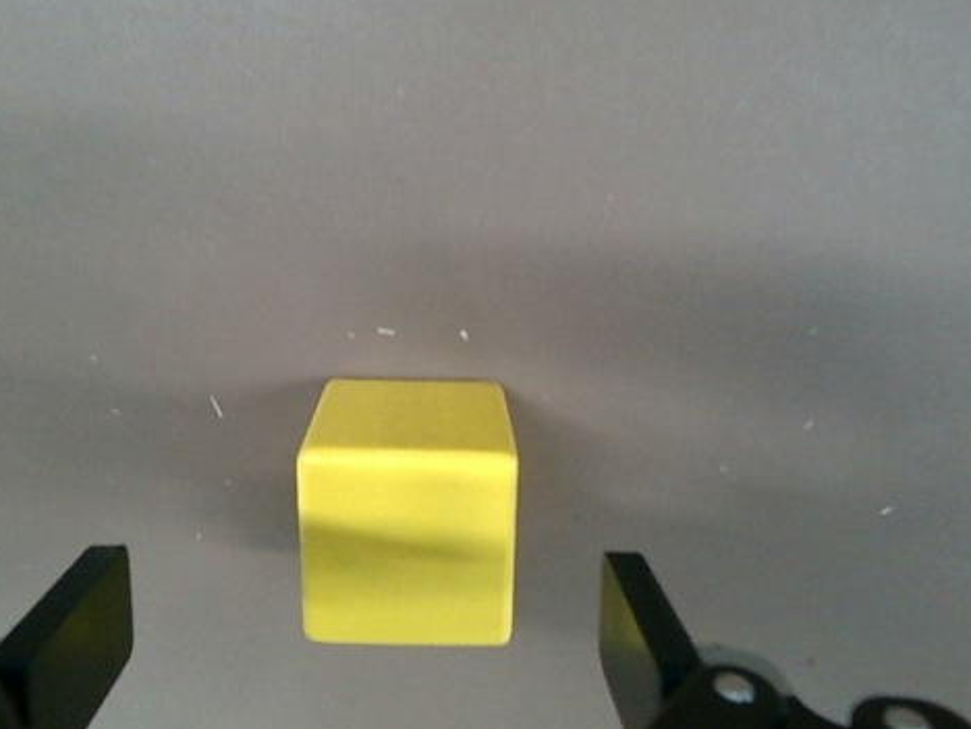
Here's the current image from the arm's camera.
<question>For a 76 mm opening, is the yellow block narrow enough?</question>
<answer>yes</answer>
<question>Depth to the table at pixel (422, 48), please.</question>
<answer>205 mm</answer>
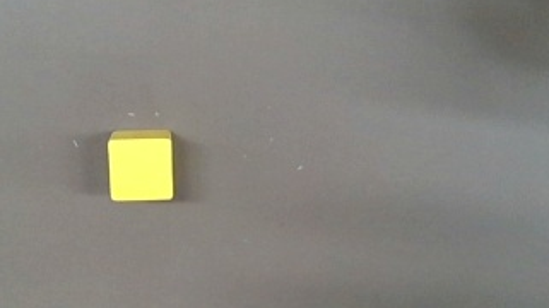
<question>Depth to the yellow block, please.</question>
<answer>518 mm</answer>
